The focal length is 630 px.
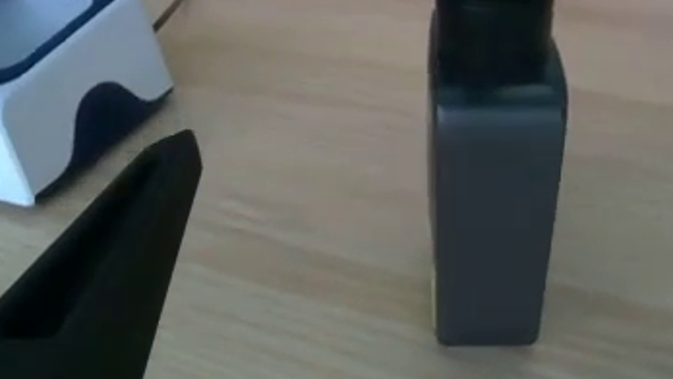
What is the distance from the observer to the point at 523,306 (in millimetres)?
190

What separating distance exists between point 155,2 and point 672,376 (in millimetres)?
454

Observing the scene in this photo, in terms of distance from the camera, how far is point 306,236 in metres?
0.284

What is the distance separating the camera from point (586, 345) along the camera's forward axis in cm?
22.1

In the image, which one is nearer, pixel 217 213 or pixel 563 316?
pixel 563 316

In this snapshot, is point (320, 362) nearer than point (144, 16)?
Yes

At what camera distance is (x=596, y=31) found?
1.301ft

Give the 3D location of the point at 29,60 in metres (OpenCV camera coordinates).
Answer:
(-0.138, -0.059, 0.305)

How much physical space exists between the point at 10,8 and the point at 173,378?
229 mm

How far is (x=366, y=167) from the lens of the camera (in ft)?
1.041

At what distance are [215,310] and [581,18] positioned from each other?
1.008 ft

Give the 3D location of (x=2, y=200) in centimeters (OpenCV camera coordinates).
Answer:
(-15.2, 0.5, 31.3)

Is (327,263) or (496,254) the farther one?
(327,263)

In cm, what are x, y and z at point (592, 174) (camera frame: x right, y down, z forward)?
(12.1, -0.7, 29.1)

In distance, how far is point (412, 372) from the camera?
0.737ft

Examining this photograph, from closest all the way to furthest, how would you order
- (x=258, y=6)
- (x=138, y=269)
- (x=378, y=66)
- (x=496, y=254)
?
(x=138, y=269)
(x=496, y=254)
(x=378, y=66)
(x=258, y=6)

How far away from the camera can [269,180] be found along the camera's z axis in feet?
1.044

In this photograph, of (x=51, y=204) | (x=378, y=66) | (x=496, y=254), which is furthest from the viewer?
(x=378, y=66)

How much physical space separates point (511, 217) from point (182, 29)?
1.188 feet

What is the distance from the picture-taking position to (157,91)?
37.0 centimetres

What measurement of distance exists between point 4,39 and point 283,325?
0.207m

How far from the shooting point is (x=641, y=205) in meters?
0.270

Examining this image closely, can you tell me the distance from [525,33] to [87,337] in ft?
0.382
